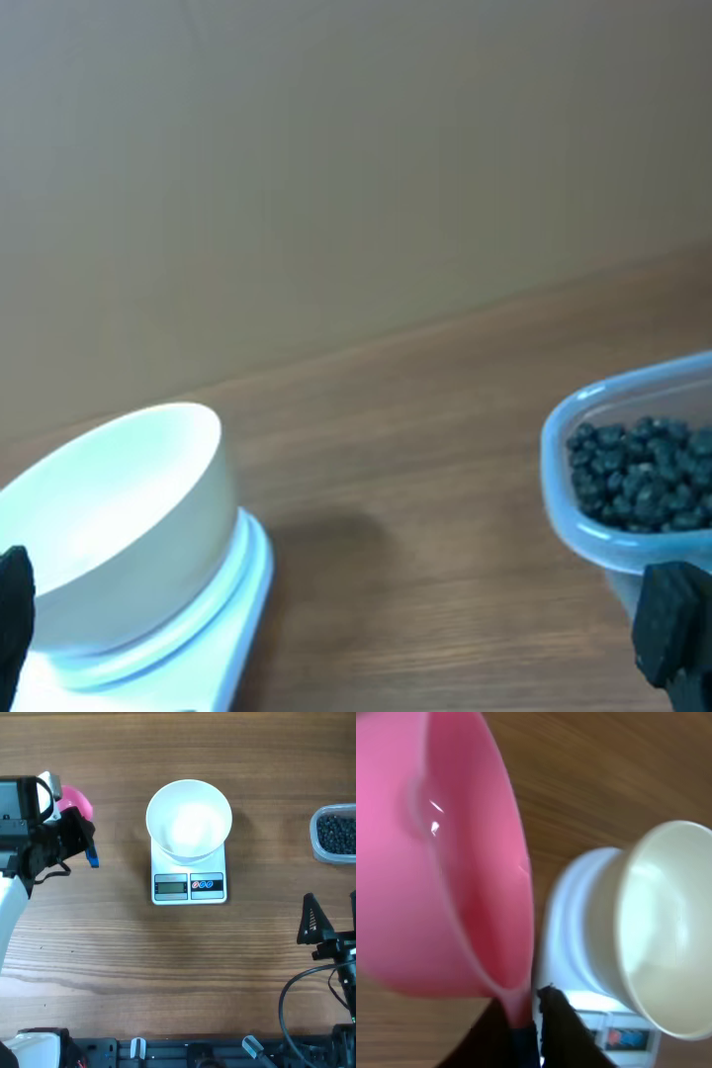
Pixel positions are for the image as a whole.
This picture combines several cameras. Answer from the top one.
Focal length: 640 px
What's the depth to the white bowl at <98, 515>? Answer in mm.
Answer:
422 mm, roughly.
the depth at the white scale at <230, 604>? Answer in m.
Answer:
I'd say 0.347 m.
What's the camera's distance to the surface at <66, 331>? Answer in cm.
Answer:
Estimated at 71.7 cm.
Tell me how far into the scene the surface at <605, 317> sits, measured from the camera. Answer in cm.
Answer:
51.6 cm.
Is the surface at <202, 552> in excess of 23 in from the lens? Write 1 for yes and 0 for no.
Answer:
0
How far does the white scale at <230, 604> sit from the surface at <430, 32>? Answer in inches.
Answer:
Roughly 17.7 in in a straight line.
